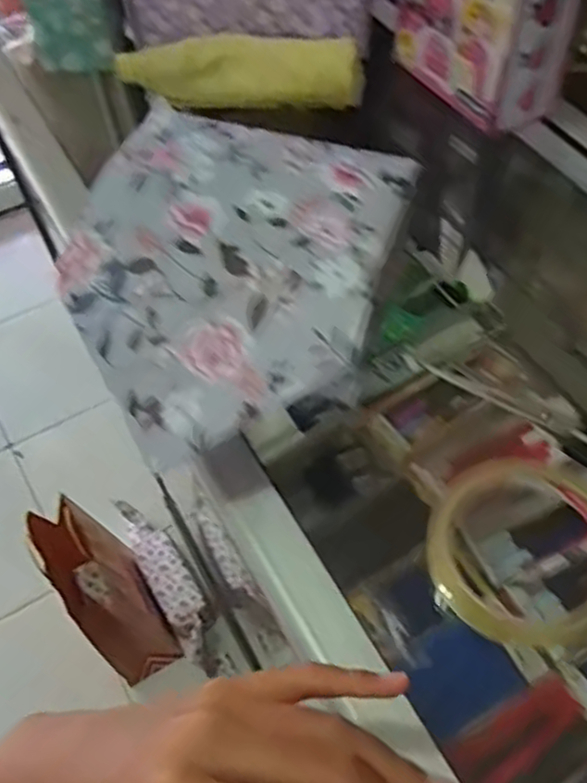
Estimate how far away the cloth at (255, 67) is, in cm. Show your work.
Opposite edges: (114, 70), (363, 71)
Actual span ≈ 18.7 cm
Apparent span = √((363 - 114)² + (71 - 70)²) = 249 px
Focal length ≈ 690 px
Depth = focal length · actual span / apparent span = 690 · 18.7 / 249 = 51.8 cm
